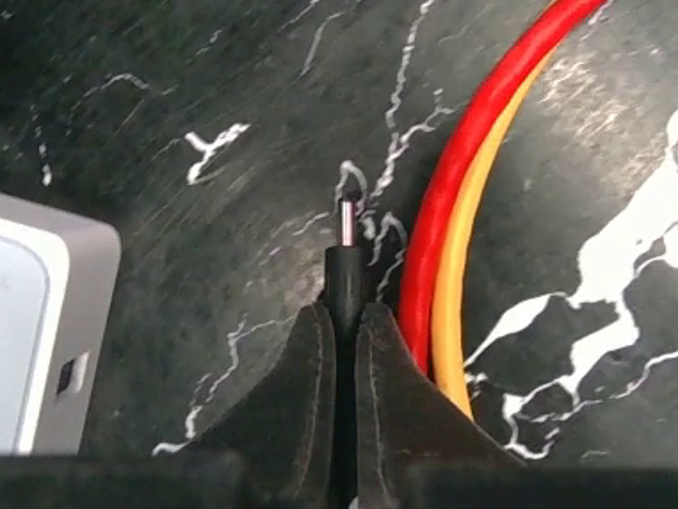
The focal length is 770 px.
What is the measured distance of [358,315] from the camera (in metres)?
0.136

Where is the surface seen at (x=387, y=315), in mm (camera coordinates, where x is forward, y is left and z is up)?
(137, -9, -11)

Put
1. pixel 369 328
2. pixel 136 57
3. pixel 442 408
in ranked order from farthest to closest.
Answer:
pixel 136 57 > pixel 369 328 > pixel 442 408

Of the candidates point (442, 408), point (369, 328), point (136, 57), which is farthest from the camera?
point (136, 57)

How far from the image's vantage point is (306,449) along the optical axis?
8.1 cm

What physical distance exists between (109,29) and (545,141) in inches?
3.50

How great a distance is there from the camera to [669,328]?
0.144 metres

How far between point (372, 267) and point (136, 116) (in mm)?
57

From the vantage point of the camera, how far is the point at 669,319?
0.143 metres

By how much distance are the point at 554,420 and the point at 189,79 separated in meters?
0.098

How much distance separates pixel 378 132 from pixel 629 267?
0.054 meters

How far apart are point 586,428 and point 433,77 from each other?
0.073m

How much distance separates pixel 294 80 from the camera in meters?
0.150

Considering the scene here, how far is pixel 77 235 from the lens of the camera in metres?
0.143

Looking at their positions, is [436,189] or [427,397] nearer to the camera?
[427,397]

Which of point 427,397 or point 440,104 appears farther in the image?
point 440,104

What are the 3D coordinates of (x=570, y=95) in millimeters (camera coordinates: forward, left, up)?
(141, -43, 30)

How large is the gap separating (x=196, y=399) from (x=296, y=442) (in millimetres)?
81

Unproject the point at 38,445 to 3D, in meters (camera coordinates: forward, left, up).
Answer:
(0.145, 0.056, -0.035)

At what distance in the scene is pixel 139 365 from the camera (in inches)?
6.38

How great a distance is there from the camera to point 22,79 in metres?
0.159

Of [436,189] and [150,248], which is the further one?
[150,248]

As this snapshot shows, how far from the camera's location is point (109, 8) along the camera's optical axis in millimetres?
154
